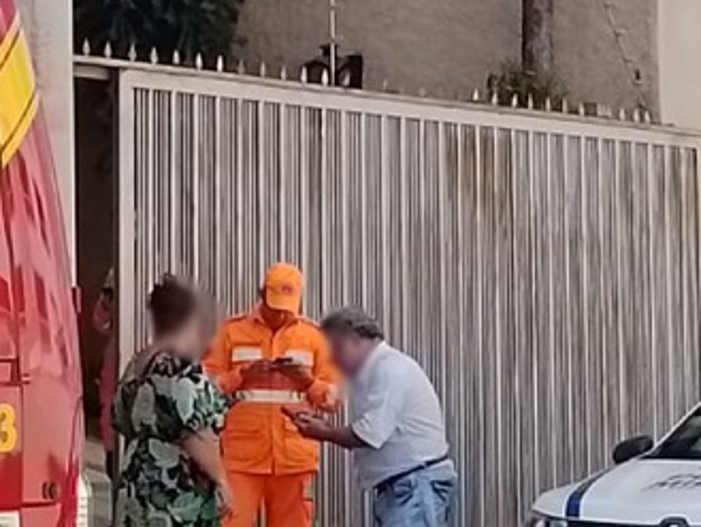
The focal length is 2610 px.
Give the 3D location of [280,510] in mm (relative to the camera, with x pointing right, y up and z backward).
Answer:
(-318, -1117, -11801)

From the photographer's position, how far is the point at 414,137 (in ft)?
44.9

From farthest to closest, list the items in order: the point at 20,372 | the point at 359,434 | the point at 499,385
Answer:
the point at 499,385
the point at 359,434
the point at 20,372

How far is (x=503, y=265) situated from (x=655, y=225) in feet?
4.87

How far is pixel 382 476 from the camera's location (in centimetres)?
1146

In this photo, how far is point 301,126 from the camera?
13.0 m

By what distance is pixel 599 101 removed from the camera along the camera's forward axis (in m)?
15.8

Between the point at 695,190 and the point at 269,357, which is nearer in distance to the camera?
the point at 269,357

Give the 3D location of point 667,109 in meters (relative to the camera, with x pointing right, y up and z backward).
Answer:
(1.90, 0.92, -15.62)

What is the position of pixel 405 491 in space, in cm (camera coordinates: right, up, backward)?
(24, -100, -1146)

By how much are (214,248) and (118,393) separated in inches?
70.2

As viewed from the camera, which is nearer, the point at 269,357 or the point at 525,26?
the point at 269,357

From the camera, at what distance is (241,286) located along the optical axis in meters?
12.6

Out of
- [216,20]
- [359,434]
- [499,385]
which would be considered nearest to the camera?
[359,434]

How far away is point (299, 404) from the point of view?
11.6 metres

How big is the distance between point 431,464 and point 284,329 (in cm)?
89

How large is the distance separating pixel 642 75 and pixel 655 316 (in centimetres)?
149

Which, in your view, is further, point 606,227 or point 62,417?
point 606,227

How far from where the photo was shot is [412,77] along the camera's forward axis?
16.5 meters

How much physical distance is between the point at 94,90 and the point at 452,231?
92.1 inches

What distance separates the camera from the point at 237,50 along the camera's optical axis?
55.8 ft

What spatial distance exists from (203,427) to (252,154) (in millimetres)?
2497

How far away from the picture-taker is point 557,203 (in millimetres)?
14568
